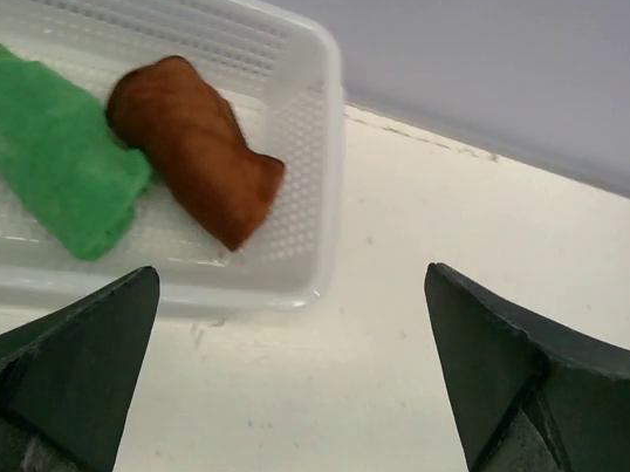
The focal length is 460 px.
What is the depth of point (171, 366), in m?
0.385
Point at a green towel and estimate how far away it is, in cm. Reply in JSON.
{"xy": [9, 113], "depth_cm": 32.1}
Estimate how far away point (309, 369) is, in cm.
43.2
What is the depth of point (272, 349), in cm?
42.3
